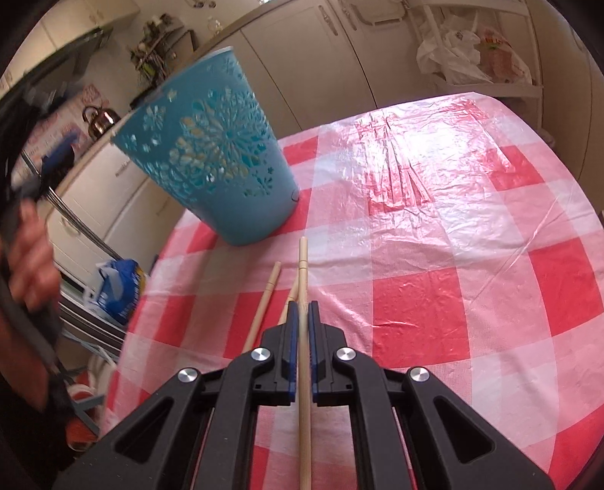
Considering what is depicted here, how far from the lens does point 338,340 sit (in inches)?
3.54

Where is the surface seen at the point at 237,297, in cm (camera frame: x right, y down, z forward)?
(-5.5, 4.4, 18.9)

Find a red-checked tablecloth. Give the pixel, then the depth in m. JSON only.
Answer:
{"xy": [454, 241], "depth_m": 0.130}

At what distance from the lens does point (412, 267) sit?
137 millimetres

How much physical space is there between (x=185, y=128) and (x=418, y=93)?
0.916 meters

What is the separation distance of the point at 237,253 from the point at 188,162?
10.6 centimetres

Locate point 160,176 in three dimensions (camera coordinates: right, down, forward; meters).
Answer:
(-0.110, -0.054, 0.153)

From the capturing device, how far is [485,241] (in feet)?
0.387

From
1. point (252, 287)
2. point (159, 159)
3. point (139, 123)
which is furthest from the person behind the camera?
point (252, 287)

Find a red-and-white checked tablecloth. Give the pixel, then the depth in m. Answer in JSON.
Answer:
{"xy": [454, 264], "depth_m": 0.122}

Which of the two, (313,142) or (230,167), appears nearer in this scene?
(230,167)

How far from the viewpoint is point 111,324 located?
509mm

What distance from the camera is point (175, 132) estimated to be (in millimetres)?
124

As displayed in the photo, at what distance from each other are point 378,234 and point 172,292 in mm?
228

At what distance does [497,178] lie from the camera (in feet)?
0.447

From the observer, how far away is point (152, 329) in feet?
0.712

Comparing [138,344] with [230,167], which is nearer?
[230,167]

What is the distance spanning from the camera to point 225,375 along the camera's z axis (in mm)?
66

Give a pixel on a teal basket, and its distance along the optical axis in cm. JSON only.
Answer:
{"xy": [211, 157], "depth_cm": 14.9}

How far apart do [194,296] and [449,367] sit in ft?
0.733
